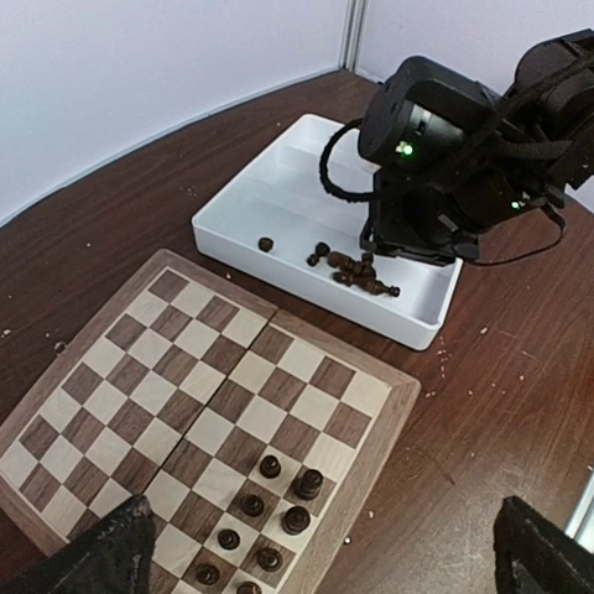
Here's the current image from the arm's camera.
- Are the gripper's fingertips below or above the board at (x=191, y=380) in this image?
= below
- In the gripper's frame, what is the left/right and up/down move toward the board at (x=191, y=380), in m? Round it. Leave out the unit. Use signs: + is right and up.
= (-0.11, -0.10)
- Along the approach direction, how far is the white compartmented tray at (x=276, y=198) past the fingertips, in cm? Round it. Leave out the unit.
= 44
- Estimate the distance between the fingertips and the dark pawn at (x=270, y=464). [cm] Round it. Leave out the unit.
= 20
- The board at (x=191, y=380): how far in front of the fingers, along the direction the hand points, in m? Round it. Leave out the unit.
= 0.21
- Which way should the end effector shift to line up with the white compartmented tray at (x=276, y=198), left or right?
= left
